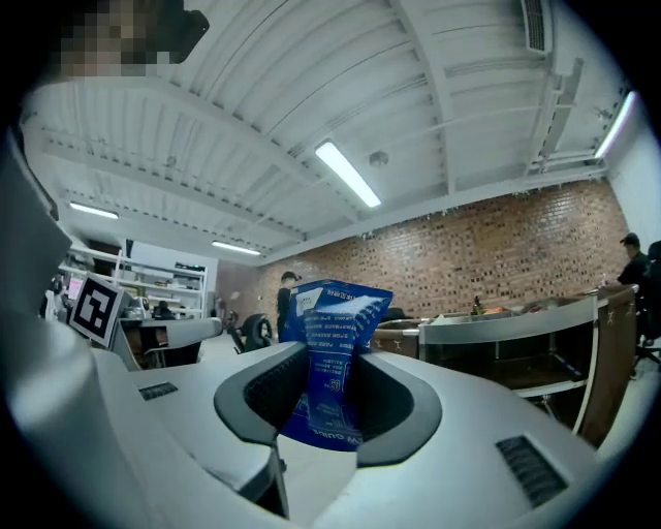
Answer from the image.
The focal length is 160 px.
From the lens, the point at [427, 250] is about 2.90 meters away.
The distance between the lens and the point at [450, 188] is 2.50 meters.
From the lens, the point at [220, 235] is about 5.53 meters away.
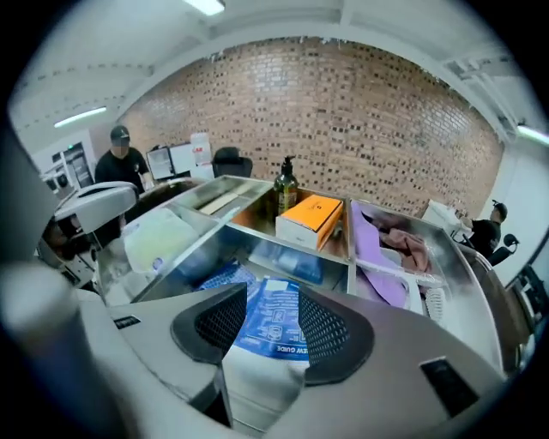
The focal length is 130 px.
From the lens, the green bottle at [286, 186] is about 0.36 meters away.
The distance between the lens and the point at [350, 161] is 1.87 meters.
From the lens, the point at [317, 189] is about 2.33 meters away.
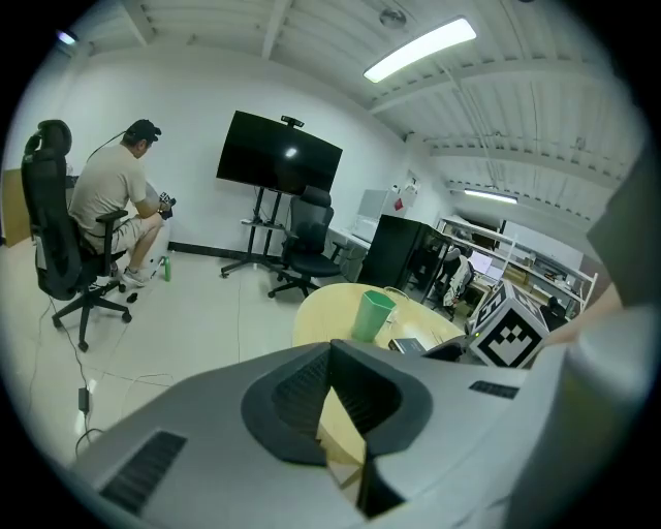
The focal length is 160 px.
From the lens, the point at [380, 151] is about 3.55 meters away.
The distance between the lens and the empty black office chair at [308, 242] is 2.42 meters.
From the lens, the point at [275, 334] is about 1.58 meters away.
